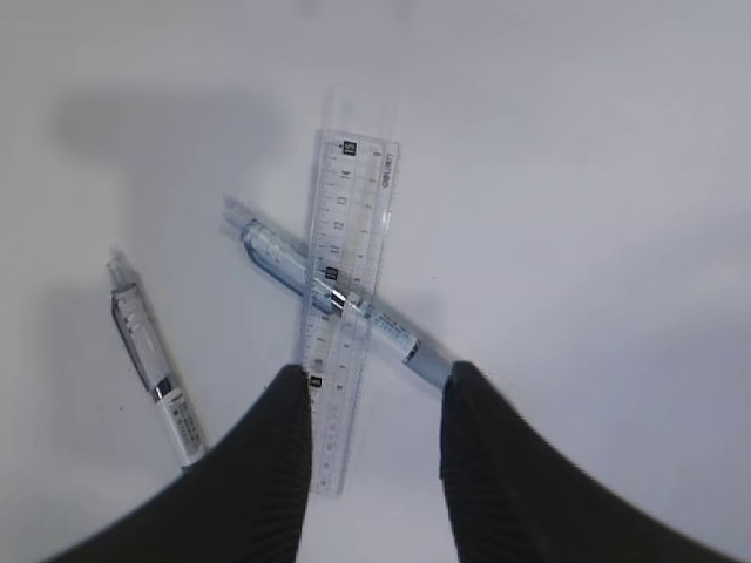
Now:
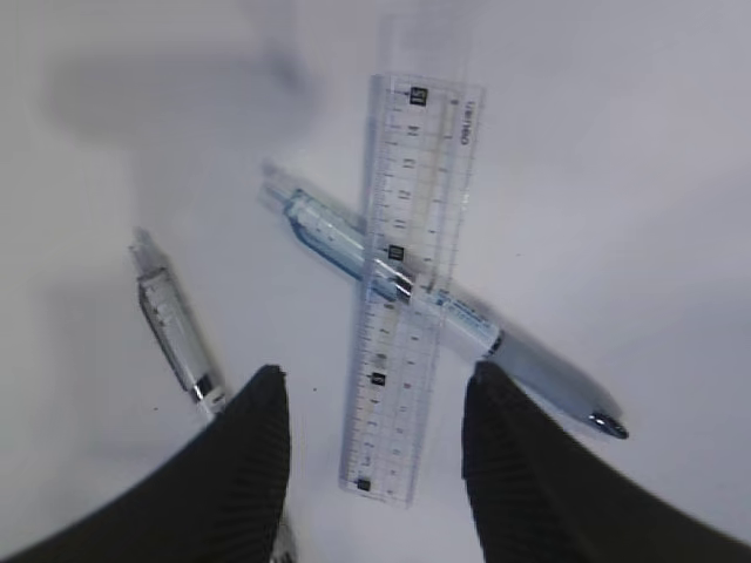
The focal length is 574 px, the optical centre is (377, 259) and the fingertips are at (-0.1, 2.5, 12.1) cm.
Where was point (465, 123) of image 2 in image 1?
[385, 171]
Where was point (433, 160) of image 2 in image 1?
[361, 198]
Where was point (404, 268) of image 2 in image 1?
[338, 286]
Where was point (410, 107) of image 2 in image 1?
[343, 156]
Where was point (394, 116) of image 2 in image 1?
[330, 163]
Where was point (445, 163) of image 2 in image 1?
[370, 201]
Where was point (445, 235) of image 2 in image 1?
[371, 259]
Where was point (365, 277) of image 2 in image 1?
[306, 293]
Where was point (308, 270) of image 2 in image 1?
[258, 287]
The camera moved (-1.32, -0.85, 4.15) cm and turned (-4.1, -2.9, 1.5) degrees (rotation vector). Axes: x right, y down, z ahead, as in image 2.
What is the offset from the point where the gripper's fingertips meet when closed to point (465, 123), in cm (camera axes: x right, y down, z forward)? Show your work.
In image 1: (385, 171)
Lens distortion: small
Corrected for the turn = (385, 171) rotated by (4.1, 2.9, -1.5) degrees = (412, 128)
Shift in x = 412 − 465 = -53 px
Pixels from centre = 412 − 377 = 35 px
Depth = (focal length × move right − pixels from centre × move ahead) ÷ shift = (574 × (-1.32) − 35 × 4.15) ÷ (-53) = (-757.68 − 145.25) ÷ (-53) = -902.93 ÷ (-53) = 17.0 cm
Right of the camera = (x − centre x) × depth ÷ focal length = (465 − 377) × 17.0 ÷ 574 = 2.6 cm
Down from the camera = (y − centre y) × depth ÷ focal length = (123 − 259) × 17.0 ÷ 574 = -4.0 cm
From the fingertips = (right, down, depth) − fingertips = (2.6, -4.0, 17.0) − (-0.1, 2.5, 12.1) = (2.7, -6.5, 4.9) cm
Between the fingers? no
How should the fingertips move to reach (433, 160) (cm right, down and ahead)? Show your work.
In image 1: (361, 198)
Lens distortion: small
Corrected for the turn = (361, 198) rotated by (4.1, 2.9, -1.5) degrees = (388, 156)
Shift in x = 388 − 433 = -45 px
Pixels from centre = 388 − 377 = 11 px
Depth = (focal length × move right − pixels from centre × move ahead) ÷ shift = (574 × (-1.32) − 11 × 4.15) ÷ (-45) = (-757.68 − 45.65) ÷ (-45) = -803.33 ÷ (-45) = 17.9 cm
Right of the camera = (x − centre x) × depth ÷ focal length = (433 − 377) × 17.9 ÷ 574 = 1.7 cm
Down from the camera = (y − centre y) × depth ÷ focal length = (160 − 259) × 17.9 ÷ 574 = -3.1 cm
From the fingertips = (right, down, depth) − fingertips = (1.7, -3.1, 17.9) − (-0.1, 2.5, 12.1) = (1.8, -5.6, 5.8) cm
Between the fingers? no
